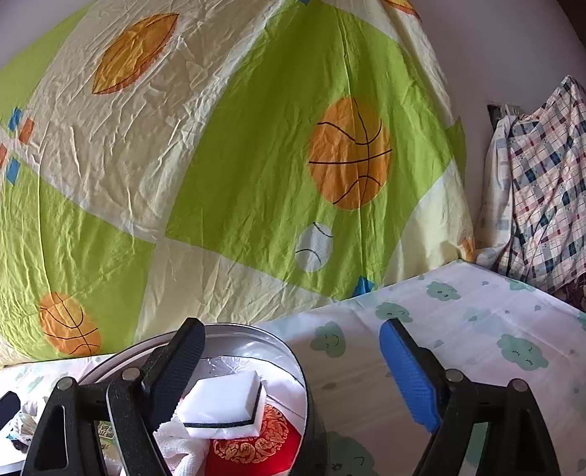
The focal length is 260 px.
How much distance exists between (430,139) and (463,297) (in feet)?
0.786

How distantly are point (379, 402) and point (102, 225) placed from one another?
0.397m

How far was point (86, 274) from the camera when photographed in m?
0.294

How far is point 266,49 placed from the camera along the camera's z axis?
287 mm

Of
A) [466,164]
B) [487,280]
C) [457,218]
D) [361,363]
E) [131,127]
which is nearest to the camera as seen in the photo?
[361,363]

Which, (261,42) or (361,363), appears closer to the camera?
(361,363)

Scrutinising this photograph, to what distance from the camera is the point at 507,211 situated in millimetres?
365

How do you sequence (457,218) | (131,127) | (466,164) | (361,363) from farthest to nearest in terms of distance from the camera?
(466,164) > (457,218) > (131,127) > (361,363)

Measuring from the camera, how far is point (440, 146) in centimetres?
33.4

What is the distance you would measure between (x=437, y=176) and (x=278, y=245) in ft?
0.879

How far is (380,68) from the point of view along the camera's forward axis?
1.068 feet

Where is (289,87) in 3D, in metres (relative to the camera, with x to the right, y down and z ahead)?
(-0.004, -0.214, 0.322)

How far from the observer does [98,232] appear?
289 mm

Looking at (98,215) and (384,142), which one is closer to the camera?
(98,215)

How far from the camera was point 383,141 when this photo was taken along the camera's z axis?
352 mm

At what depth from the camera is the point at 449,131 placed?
0.340 metres

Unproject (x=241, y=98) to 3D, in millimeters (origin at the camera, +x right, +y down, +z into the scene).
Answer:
(-68, -186, 301)

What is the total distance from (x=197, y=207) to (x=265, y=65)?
0.722 ft

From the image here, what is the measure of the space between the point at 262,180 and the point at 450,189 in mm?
287

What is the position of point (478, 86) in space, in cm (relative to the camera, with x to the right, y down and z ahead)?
(39.8, -33.4, 37.4)

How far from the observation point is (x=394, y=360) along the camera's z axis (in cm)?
9.1

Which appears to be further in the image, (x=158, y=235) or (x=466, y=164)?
(x=466, y=164)

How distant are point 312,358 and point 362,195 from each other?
0.771ft
